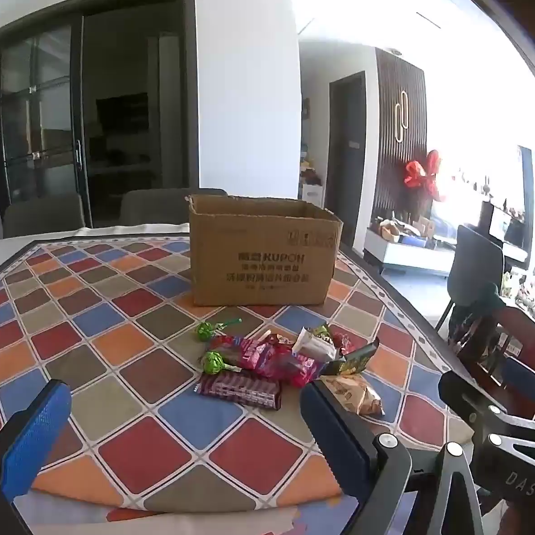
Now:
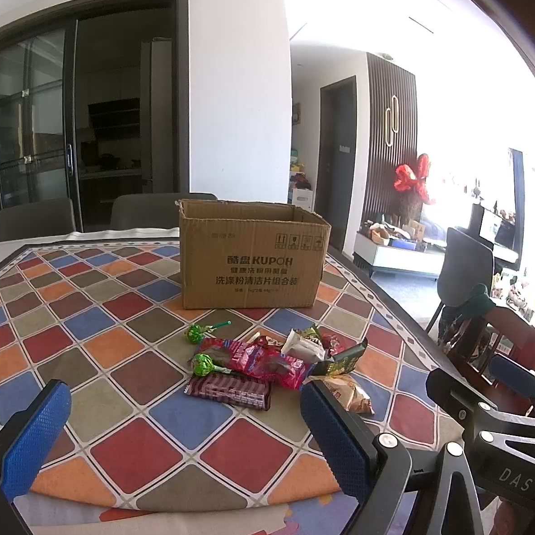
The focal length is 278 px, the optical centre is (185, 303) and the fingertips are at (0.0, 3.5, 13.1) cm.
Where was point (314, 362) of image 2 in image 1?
[326, 361]
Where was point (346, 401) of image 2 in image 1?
[358, 401]
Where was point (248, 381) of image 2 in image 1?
[259, 380]
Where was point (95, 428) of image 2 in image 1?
[103, 427]
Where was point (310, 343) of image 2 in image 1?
[321, 342]
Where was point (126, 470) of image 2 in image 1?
[133, 470]
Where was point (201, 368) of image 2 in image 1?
[211, 366]
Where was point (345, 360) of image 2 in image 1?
[357, 359]
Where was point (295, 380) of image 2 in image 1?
[306, 380]
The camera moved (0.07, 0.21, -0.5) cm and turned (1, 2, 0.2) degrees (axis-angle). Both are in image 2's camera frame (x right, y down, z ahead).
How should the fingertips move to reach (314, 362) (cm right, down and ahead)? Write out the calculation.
In image 1: (326, 361)
Lens distortion: too large to triangulate
Depth by eye ≈ 31.0 cm
Right of the camera ≈ 16.0 cm
Down from the camera ≈ 7.3 cm
From the fingertips = (right, down, depth) − fingertips = (16.0, 7.3, 31.0) − (0.0, 3.5, 13.1) = (16.0, 3.8, 17.9) cm
Between the fingers? no
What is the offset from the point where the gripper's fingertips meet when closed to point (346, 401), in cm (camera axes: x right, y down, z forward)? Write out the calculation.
In image 1: (358, 401)
Lens distortion: too large to triangulate
Depth by eye ≈ 23.6 cm
Right of the camera ≈ 16.5 cm
Down from the camera ≈ 10.0 cm
From the fingertips = (right, down, depth) − fingertips = (16.5, 10.0, 23.6) − (0.0, 3.5, 13.1) = (16.5, 6.5, 10.5) cm
Between the fingers? no
